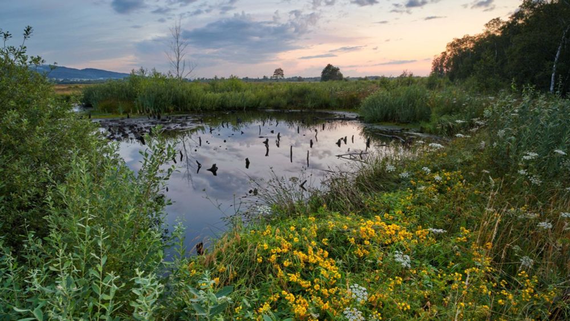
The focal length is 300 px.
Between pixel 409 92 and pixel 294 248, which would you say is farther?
pixel 409 92

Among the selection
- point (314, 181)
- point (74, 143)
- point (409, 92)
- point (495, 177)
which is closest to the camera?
point (74, 143)

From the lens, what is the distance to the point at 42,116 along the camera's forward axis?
3.40 m

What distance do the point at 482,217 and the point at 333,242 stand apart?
6.13 feet

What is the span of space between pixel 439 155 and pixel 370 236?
4232 millimetres

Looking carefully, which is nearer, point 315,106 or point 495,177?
point 495,177

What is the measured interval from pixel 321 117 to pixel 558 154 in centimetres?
1380

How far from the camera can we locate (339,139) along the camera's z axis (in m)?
10.7

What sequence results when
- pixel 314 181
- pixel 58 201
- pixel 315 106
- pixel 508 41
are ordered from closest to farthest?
pixel 58 201 → pixel 314 181 → pixel 315 106 → pixel 508 41

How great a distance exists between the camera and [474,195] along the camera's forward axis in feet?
15.5

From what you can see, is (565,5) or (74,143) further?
(565,5)

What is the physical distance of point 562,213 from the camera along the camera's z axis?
3.32 m

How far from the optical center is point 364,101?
16.6m

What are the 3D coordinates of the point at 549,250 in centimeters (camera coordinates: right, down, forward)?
(282, 96, 322)

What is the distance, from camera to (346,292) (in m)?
2.44

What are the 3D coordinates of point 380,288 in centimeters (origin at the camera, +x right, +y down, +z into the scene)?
(83, 111, 261)

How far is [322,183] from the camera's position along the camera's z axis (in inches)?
250

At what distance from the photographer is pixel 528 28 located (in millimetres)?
26172

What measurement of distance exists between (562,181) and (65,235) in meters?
6.30

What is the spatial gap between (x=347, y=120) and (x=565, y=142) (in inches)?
490

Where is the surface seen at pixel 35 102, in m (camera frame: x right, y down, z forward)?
(-2.81, -0.65, 3.39)

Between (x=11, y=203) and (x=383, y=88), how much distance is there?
20570mm

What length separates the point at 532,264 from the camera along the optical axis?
3.10m
